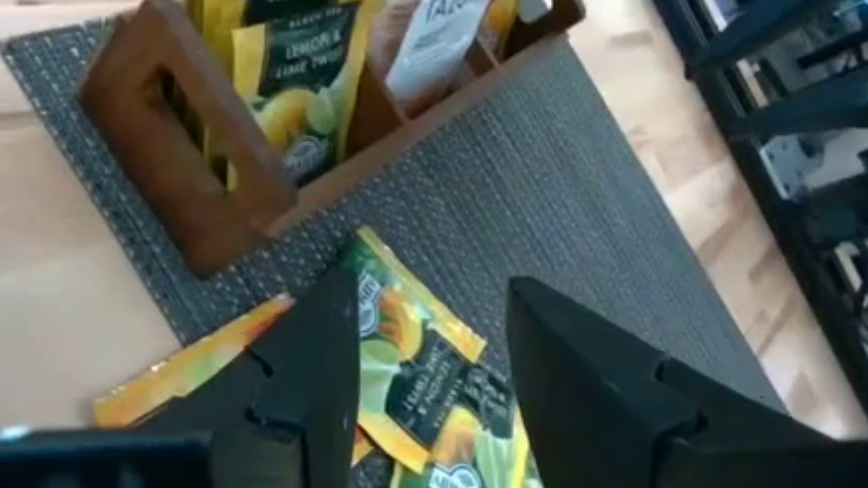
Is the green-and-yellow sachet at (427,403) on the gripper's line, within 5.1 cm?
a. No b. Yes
a
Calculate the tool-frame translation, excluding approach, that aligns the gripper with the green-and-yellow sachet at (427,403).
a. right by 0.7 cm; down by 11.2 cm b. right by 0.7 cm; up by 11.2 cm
a
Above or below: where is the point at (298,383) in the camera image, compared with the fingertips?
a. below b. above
a
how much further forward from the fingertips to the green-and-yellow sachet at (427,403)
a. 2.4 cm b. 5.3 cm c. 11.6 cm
c
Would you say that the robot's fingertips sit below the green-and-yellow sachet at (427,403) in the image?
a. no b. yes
a
